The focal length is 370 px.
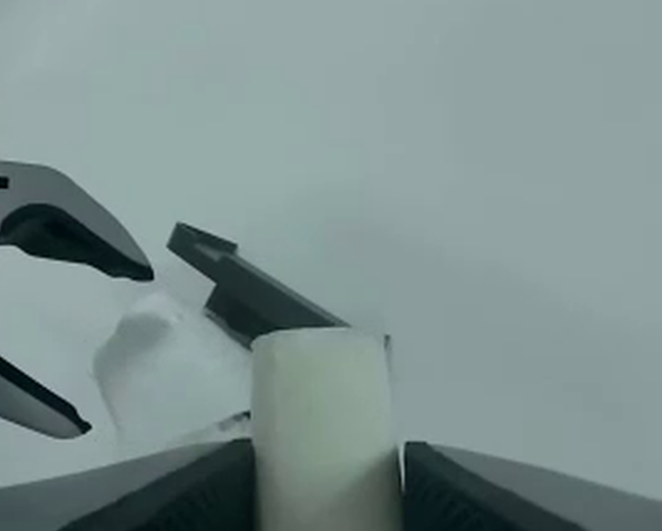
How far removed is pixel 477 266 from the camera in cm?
28.6

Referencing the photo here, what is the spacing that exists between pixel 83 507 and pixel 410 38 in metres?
0.42

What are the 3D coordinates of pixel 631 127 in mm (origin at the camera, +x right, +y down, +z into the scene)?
(259, -117, 261)

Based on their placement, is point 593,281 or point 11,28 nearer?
point 593,281

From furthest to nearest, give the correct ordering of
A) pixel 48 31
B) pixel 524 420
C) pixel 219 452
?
pixel 48 31
pixel 524 420
pixel 219 452

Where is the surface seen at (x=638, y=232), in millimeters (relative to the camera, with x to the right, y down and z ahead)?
(244, -25, 248)

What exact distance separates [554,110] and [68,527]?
1.259ft

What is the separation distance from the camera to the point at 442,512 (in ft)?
0.29

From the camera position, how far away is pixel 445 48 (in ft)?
1.07

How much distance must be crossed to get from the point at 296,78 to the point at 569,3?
298mm

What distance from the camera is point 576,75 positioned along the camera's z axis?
0.28 metres

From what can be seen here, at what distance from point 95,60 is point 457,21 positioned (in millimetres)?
571

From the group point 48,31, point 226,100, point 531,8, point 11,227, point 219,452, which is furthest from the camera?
point 48,31

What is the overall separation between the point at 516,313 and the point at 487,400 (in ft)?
0.23

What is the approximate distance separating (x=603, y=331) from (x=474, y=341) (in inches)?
3.98

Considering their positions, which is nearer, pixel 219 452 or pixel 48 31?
pixel 219 452

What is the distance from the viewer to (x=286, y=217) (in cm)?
34.5

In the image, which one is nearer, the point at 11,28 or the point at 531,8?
the point at 531,8

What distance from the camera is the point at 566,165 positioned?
0.28 m

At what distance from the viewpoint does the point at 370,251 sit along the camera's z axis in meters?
0.32

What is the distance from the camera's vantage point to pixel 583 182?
0.27 meters

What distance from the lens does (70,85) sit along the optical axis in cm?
53.3

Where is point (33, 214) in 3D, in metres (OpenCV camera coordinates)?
(-0.144, -0.024, 0.151)
